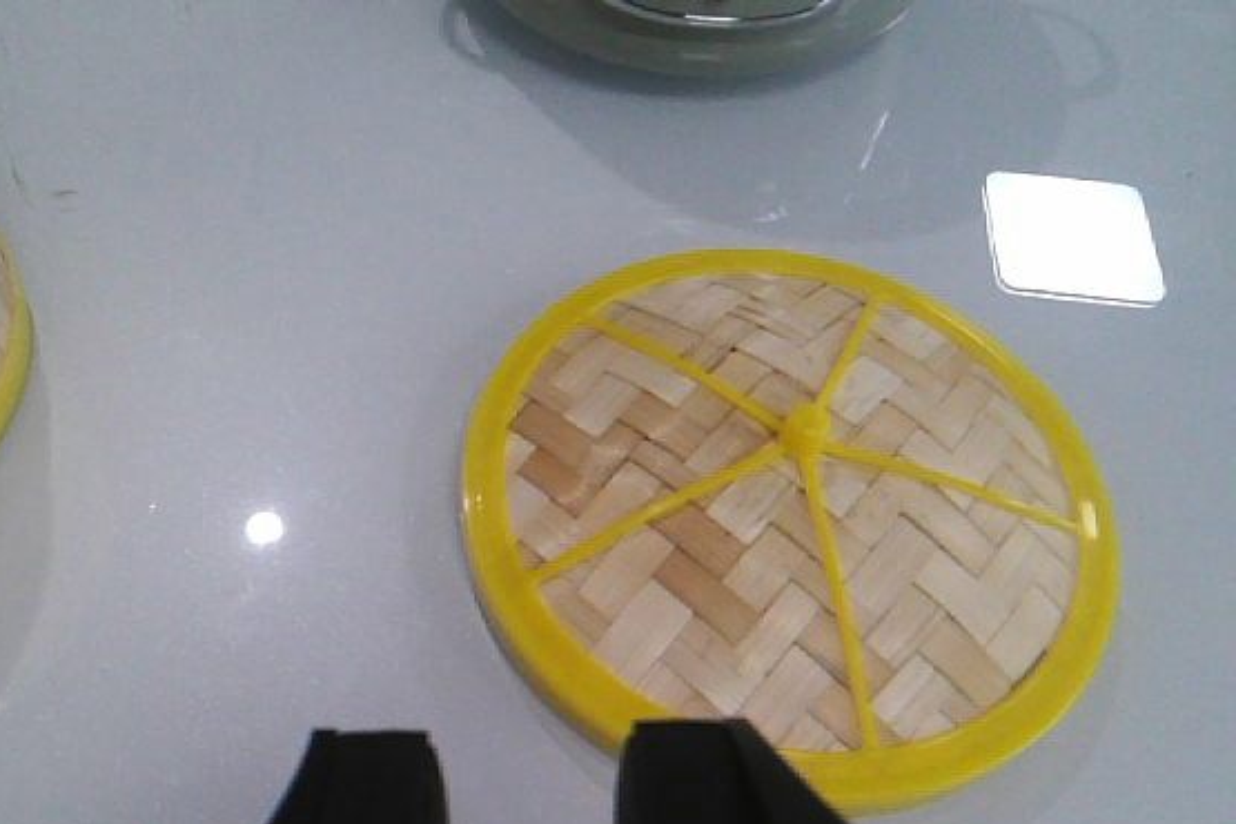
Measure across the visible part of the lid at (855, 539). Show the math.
Real size ≈ 21.8 cm
Endpoints: (468, 434), (1113, 609)
Apparent size = √((1113 - 468)² + (609 - 434)²) = 668 px
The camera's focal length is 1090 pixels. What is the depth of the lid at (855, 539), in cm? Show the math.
Distance = focal length × real size / apparent size = 1090 × 21.8 / 668 = 35.6 cm
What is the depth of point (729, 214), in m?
0.474
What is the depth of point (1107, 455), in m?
0.413
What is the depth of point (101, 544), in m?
0.373
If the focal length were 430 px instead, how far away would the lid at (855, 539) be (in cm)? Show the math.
Distance = focal length × real size / apparent size = 430 × 21.8 / 668 = 14.0 cm
